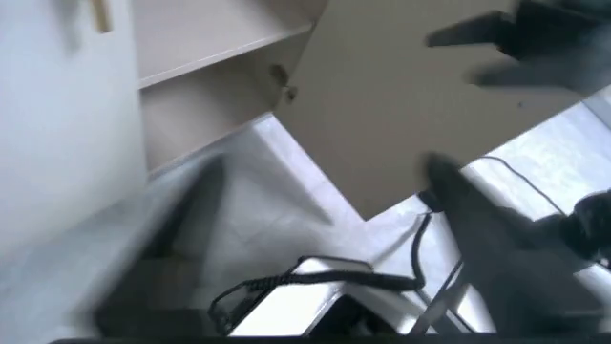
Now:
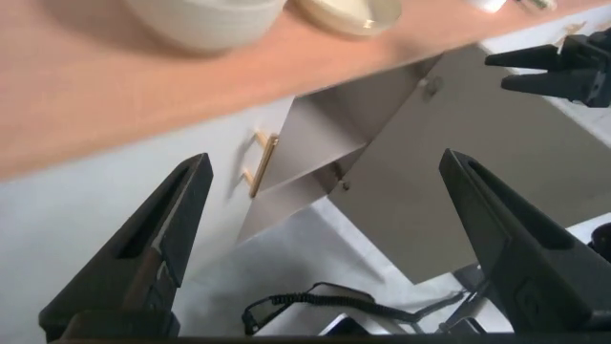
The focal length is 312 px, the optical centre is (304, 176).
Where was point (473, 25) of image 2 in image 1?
out of view
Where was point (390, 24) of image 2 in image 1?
out of view
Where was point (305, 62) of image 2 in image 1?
out of view
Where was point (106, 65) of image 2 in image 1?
out of view
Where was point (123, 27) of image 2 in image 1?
out of view
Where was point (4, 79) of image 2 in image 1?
out of view
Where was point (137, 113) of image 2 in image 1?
out of view
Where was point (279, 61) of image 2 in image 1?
out of view
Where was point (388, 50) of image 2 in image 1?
out of view
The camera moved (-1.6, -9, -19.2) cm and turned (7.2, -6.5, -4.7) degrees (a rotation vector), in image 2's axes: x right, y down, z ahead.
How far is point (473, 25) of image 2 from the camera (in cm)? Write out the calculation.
Same point in image 1: out of view, so can't triangulate
Depth ≈ 54.2 cm
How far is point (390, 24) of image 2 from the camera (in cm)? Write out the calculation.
Same point in image 1: out of view, so can't triangulate
Depth ≈ 39.4 cm
